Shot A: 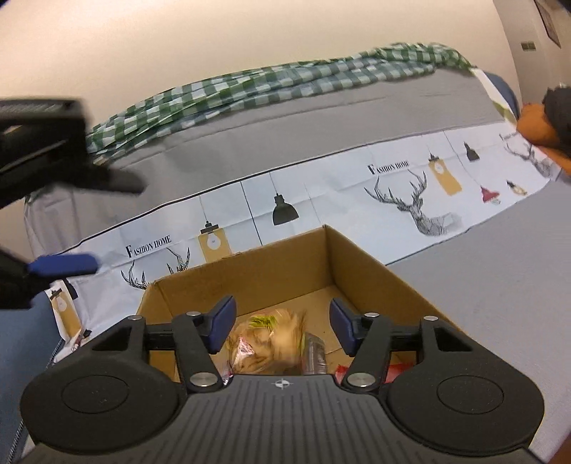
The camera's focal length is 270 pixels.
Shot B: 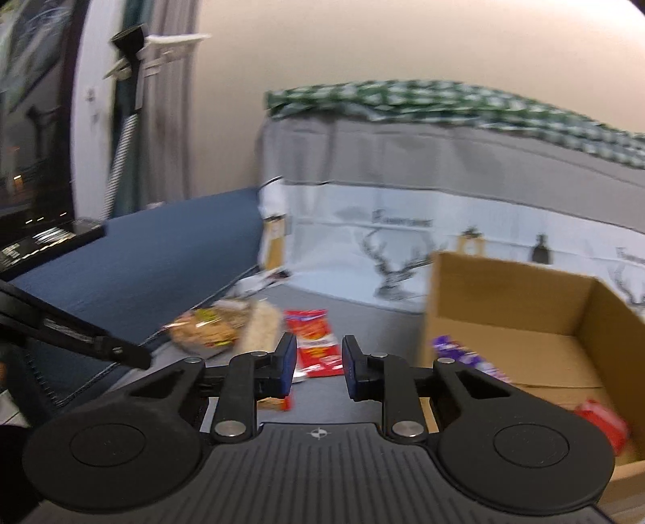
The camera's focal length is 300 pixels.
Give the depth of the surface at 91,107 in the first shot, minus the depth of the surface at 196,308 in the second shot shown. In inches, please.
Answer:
7.0 inches
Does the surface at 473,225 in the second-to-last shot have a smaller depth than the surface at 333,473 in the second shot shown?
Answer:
no
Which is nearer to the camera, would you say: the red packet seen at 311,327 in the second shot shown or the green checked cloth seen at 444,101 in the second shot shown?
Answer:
the red packet
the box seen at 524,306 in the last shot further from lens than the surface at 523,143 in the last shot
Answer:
no
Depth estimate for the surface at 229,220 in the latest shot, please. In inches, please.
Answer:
roughly 20.2 inches
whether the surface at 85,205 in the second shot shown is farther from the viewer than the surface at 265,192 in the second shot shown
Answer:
yes
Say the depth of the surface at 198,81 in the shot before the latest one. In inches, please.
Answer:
roughly 26.4 inches
